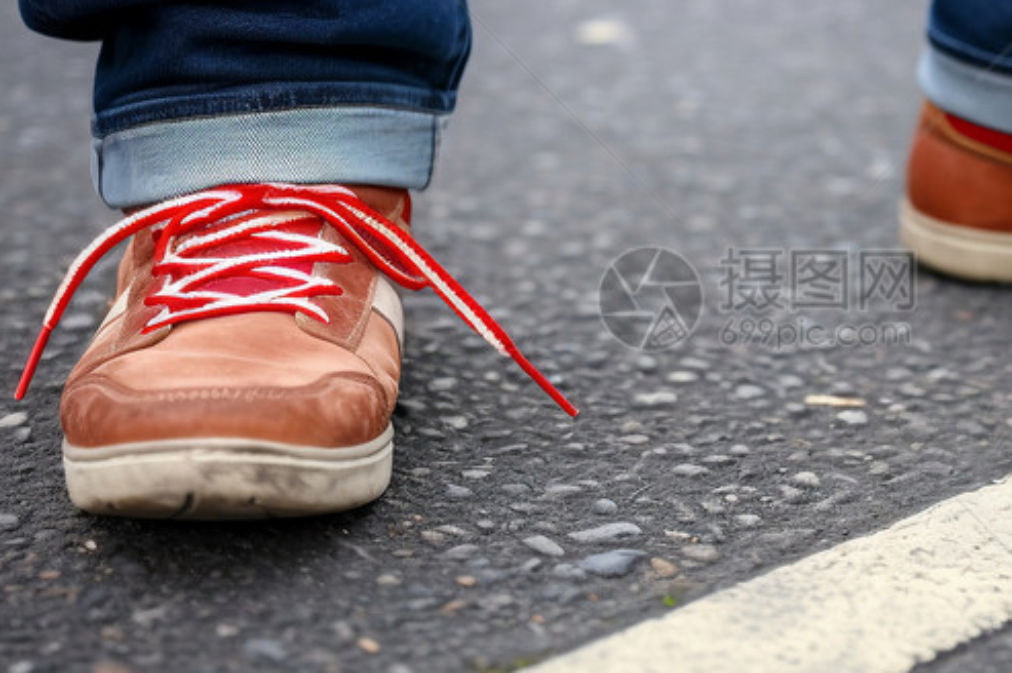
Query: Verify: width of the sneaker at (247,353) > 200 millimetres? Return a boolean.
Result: false
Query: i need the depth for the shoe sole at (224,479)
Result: 771 millimetres
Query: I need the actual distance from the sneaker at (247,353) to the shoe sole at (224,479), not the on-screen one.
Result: 50 millimetres
